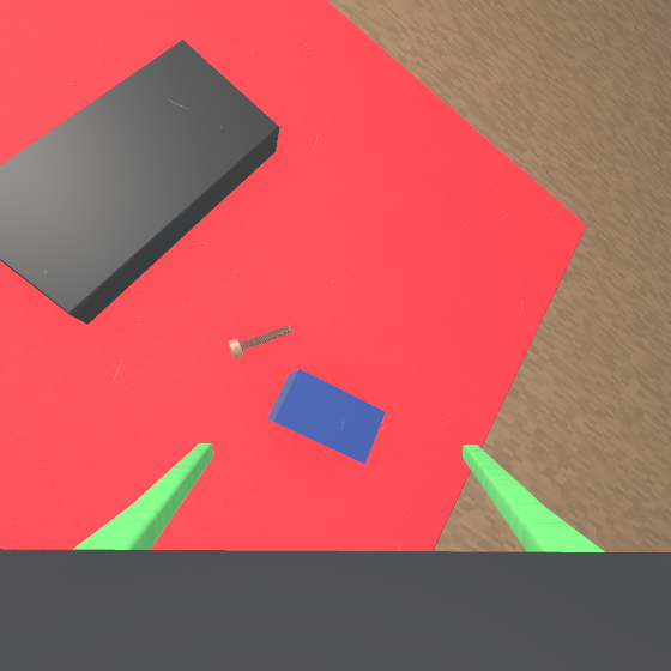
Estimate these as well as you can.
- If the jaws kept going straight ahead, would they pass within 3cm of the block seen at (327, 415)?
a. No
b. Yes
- b
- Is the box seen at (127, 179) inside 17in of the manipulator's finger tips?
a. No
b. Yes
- b
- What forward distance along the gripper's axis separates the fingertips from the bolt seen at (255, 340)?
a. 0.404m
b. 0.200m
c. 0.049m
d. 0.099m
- d
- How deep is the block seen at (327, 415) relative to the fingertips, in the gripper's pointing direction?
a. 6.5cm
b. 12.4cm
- a
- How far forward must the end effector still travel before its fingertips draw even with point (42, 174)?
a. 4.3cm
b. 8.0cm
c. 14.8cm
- b
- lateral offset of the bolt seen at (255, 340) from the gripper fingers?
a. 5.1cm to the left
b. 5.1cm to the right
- a
